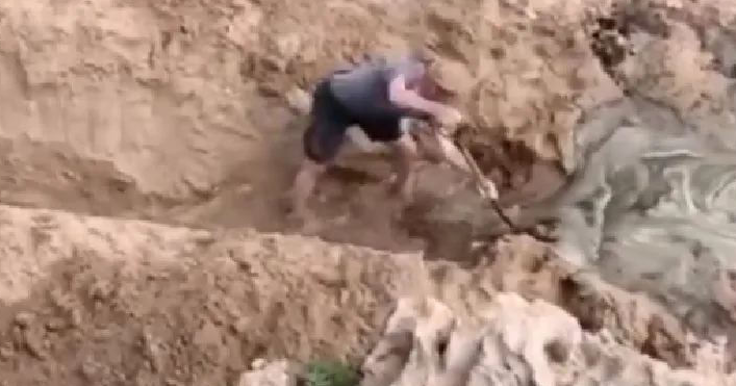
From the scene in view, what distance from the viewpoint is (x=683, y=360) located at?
3705mm

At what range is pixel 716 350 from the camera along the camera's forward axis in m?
3.75

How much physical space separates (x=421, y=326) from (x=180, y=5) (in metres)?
1.86

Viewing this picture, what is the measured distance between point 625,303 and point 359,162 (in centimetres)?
115

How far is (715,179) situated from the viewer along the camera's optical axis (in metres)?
4.45

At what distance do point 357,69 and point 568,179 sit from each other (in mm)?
874

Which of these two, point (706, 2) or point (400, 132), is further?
point (706, 2)

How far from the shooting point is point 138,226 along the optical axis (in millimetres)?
4145

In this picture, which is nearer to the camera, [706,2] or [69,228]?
[69,228]

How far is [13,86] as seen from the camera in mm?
4712

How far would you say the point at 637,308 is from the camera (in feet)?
12.6

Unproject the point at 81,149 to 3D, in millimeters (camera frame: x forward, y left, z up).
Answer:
(4657, 975, 150)

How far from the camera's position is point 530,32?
4822 mm

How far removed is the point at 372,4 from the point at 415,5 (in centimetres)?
16

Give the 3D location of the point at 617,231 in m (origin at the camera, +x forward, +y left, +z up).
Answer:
(4.30, -0.81, -0.13)

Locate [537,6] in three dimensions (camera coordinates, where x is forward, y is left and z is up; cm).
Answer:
(491, -63, 69)

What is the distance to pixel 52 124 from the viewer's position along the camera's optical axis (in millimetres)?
4682

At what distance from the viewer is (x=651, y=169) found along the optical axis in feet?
14.8

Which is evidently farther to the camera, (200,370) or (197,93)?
(197,93)

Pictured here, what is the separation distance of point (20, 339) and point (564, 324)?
4.91 feet

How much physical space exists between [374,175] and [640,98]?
999 mm
